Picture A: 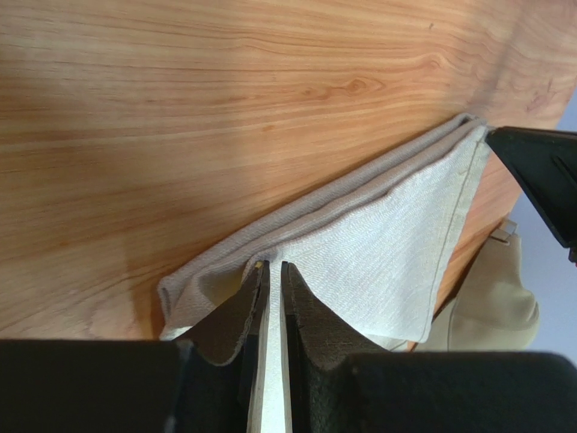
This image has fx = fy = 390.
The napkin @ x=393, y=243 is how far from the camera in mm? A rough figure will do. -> 244
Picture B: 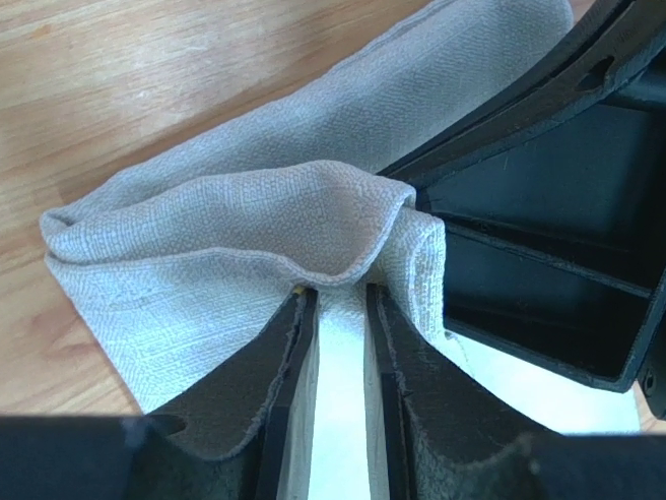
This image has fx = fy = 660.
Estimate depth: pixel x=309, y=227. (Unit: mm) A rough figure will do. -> 152
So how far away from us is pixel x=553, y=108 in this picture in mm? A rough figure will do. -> 123
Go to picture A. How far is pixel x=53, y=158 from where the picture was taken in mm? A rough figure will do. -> 91
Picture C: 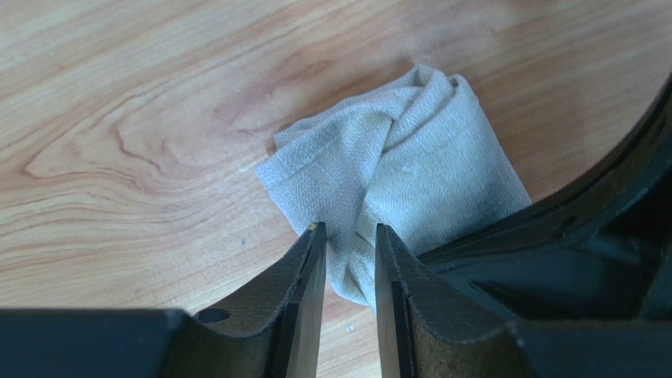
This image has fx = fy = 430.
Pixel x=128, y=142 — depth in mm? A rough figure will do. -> 171
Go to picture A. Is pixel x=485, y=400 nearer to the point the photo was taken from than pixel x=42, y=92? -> yes
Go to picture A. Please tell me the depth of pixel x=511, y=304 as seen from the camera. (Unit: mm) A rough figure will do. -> 495
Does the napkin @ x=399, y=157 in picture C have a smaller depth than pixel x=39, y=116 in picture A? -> no
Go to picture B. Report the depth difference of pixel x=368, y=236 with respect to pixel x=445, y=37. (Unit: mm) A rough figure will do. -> -39
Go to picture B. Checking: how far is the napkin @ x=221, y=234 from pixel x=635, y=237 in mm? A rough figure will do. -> 92
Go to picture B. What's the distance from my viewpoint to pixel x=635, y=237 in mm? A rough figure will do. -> 135
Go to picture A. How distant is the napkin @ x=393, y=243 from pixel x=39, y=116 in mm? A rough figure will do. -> 203
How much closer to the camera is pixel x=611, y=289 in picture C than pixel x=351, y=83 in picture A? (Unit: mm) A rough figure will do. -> 54
